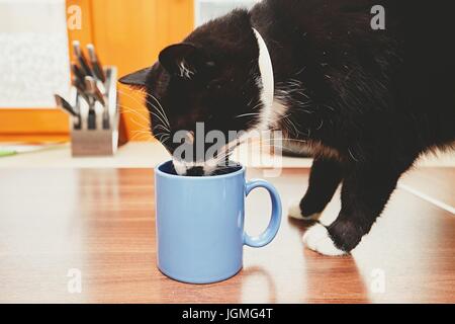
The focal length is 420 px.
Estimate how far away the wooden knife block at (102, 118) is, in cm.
123.6
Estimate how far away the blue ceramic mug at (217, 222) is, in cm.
45.9
